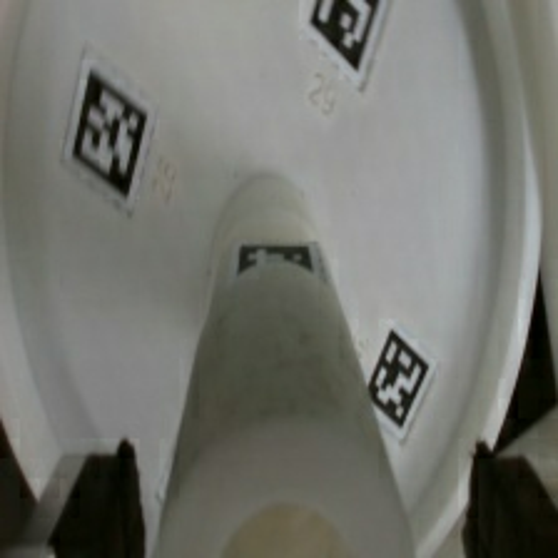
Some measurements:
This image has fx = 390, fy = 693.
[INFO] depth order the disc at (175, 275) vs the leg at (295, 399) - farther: disc
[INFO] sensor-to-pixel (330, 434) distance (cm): 6.1
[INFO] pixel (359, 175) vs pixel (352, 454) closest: pixel (352, 454)
